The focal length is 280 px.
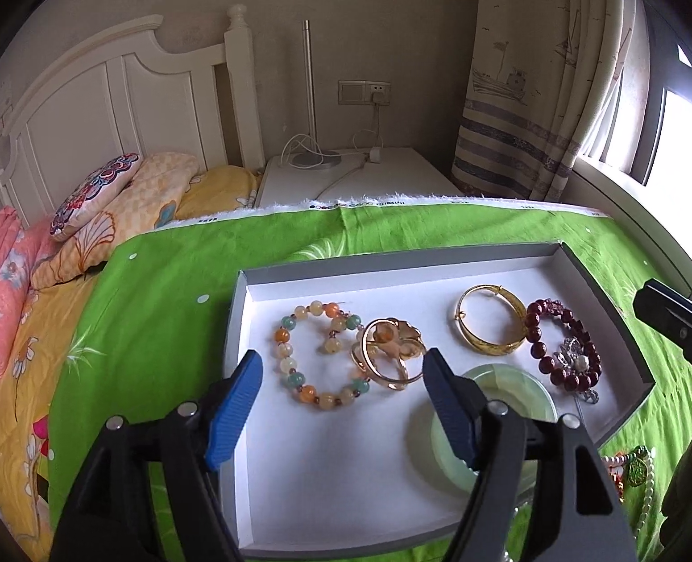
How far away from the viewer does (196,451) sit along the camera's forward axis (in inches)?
2.19

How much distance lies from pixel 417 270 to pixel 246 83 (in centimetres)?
79.9

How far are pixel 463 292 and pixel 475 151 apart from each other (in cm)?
61.1

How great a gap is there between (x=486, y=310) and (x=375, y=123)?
846mm

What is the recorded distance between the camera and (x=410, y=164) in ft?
2.505

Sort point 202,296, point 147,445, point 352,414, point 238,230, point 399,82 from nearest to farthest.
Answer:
point 147,445 < point 352,414 < point 202,296 < point 238,230 < point 399,82

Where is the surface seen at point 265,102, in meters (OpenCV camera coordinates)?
(-0.254, -0.569, 0.714)

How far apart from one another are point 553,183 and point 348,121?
653mm

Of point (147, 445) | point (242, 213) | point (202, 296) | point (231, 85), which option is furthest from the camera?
point (231, 85)

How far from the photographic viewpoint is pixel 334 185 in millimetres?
651

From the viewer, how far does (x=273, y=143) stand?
81.4cm

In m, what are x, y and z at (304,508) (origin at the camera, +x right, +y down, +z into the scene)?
(-0.020, 0.112, 0.100)

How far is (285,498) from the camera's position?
0.103m

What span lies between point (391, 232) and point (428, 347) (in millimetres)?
124

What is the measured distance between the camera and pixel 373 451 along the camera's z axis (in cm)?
12.2

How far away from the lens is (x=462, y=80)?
2.353 feet

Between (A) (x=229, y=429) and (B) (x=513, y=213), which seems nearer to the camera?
(A) (x=229, y=429)

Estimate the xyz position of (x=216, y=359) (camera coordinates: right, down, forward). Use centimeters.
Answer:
(-8.4, 5.1, 16.0)

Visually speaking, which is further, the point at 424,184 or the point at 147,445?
the point at 424,184

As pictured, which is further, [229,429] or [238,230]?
[238,230]

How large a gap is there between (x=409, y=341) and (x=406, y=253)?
0.069 metres

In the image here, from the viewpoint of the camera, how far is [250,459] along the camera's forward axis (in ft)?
0.383

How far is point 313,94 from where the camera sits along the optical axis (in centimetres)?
67.8
